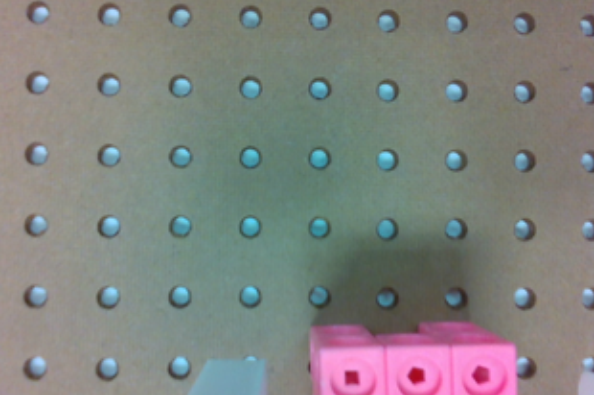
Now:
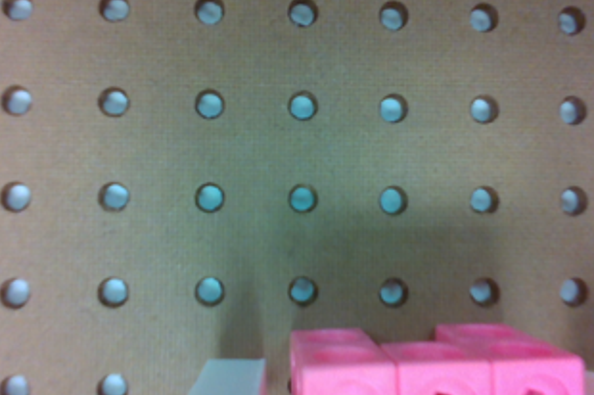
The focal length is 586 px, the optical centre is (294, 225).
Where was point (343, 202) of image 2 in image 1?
[350, 230]
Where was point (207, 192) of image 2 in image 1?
[248, 223]
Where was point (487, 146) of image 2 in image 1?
[458, 188]
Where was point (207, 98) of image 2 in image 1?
[248, 153]
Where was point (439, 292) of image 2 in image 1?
[422, 298]
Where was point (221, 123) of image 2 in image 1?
[258, 171]
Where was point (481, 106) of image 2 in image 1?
[454, 157]
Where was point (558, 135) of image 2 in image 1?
[512, 179]
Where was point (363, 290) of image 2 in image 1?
[364, 296]
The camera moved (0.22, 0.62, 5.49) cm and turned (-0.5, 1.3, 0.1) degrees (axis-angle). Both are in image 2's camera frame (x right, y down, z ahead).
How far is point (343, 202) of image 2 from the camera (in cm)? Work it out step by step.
Same point in image 1: (350, 230)
Lens distortion: small
With the camera's turn undone = (350, 230) rotated by (0.5, -1.3, -0.1) degrees = (337, 225)
Disparity in y = 225 − 202 = 23 px
Pixels from centre = 225 − 225 = 0 px
Depth = (focal length × move down − pixels from centre × move ahead) ÷ disparity = (586 × 0.62 − 0 × 5.49) ÷ 23 = (363.32 − 0) ÷ 23 = 363.32 ÷ 23 = 15.8 cm
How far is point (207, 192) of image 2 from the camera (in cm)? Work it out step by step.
Same point in image 1: (248, 223)
Lens distortion: small
With the camera's turn undone = (248, 223) rotated by (0.5, -1.3, -0.1) degrees = (235, 218)
Disparity in x = 235 − 207 = 28 px
Pixels from centre = 235 − 294 = -59 px
Depth = (focal length × move right − pixels from centre × move ahead) ÷ disparity = (586 × 0.22 − (-59) × 5.49) ÷ 28 = (128.92 − (-323.91)) ÷ 28 = 452.83 ÷ 28 = 16.2 cm
